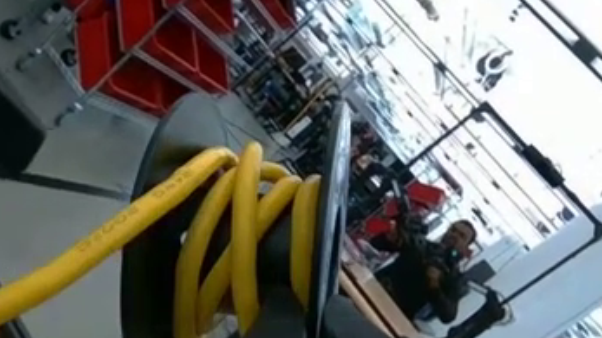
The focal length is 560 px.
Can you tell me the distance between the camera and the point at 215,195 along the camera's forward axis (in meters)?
0.113

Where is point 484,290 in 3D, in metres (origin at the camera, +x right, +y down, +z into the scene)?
(1.024, 0.683, 3.182)

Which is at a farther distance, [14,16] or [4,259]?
[14,16]

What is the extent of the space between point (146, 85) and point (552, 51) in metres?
2.620

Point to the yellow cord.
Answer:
(245, 245)

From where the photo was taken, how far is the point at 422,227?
10.969 ft

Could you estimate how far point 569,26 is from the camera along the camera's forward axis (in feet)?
12.086

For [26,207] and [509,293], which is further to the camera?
[509,293]

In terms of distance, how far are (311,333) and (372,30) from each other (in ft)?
15.595

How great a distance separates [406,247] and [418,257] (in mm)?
107

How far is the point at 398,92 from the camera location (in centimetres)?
453.5

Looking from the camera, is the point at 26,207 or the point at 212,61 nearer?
the point at 26,207

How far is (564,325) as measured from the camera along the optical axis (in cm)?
328.4

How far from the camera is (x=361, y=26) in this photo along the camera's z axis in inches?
185.31

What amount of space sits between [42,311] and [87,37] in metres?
1.771

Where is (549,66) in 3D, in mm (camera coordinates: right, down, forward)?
(1611, -658, 3877)

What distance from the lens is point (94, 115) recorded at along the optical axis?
3521mm

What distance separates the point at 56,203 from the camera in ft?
7.892
